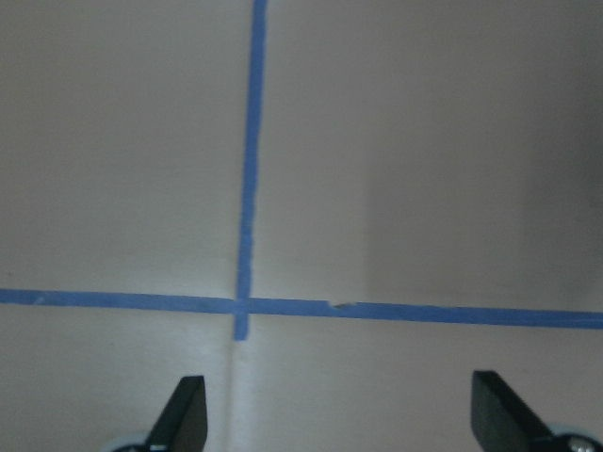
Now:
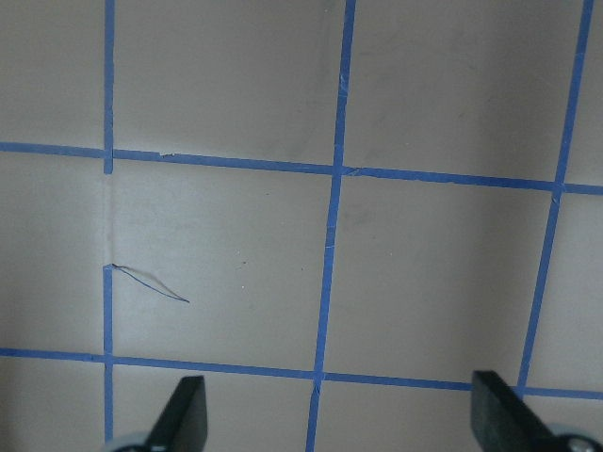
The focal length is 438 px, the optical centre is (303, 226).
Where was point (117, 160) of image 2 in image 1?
[257, 317]
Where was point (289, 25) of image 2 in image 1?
[550, 82]
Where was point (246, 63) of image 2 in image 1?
[478, 146]
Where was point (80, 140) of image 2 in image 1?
[197, 286]
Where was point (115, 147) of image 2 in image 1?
[254, 294]
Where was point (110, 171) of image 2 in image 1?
[245, 337]
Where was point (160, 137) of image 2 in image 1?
[331, 276]
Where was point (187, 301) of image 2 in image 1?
out of view
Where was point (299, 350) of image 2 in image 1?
out of view
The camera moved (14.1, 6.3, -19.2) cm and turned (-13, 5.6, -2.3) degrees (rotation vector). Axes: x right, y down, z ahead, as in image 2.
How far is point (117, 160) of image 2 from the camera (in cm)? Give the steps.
In image 1: (257, 317)
Lens distortion: small
Corrected for the turn = (257, 317) rotated by (13, -5.6, 2.3) degrees = (213, 214)
Disparity in x = 213 - 117 = 96 px
Pixels from centre = 213 - 303 = -90 px
Depth = (focal length × move right - pixels from centre × move ahead) / disparity = (438 × 14.1 - (-90) × (-19.2)) / 96 = (6175.8 - 1728) / 96 = 4447.8 / 96 = 46.3 cm
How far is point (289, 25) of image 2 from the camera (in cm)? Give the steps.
In image 1: (550, 82)
Lens distortion: small
Corrected for the turn = (550, 82) rotated by (13, -5.6, 2.3) degrees = (526, -18)
Disparity in x = 526 - 289 = 237 px
Pixels from centre = 526 - 303 = 223 px
Depth = (focal length × move right - pixels from centre × move ahead) / disparity = (438 × 14.1 - 223 × (-19.2)) / 237 = (6175.8 - (-4281.6)) / 237 = 10457.4 / 237 = 44.1 cm
